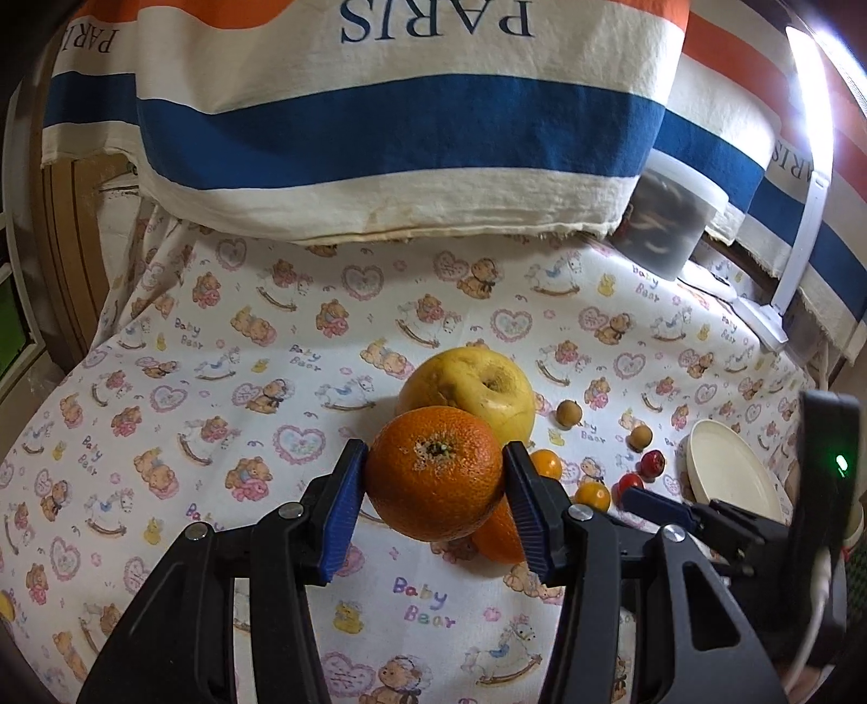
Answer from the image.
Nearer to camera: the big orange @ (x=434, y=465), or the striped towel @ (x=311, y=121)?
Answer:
The big orange
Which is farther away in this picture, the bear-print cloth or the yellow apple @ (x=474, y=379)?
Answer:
The bear-print cloth
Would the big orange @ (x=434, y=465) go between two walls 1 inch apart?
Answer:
No
